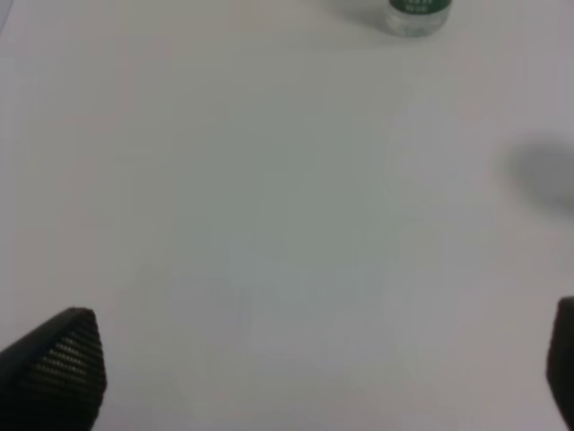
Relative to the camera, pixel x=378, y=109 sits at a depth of 0.451 metres.
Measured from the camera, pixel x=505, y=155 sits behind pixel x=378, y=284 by 0.064 metres.
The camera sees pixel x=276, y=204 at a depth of 0.395 metres.
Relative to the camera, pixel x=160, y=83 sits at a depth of 0.486 metres.
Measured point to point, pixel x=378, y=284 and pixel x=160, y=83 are 0.273 metres apart.
